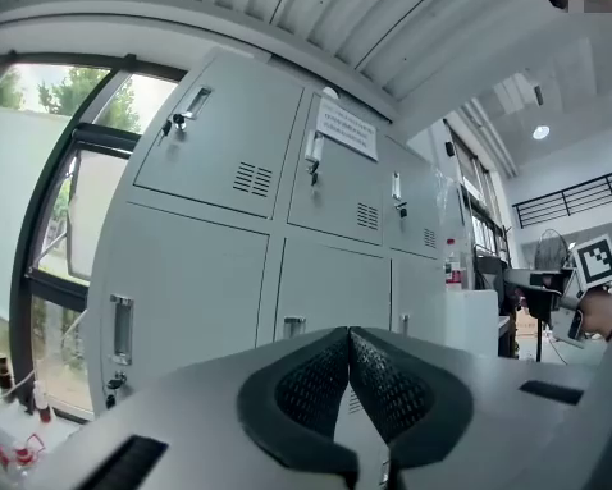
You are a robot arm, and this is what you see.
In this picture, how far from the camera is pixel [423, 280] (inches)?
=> 20.8
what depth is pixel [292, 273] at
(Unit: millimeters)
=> 375
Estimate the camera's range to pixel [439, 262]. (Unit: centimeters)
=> 58.8
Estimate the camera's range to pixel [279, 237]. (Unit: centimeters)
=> 37.8
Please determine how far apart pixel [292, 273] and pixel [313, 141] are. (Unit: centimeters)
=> 32.4
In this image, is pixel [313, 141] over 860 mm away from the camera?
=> no
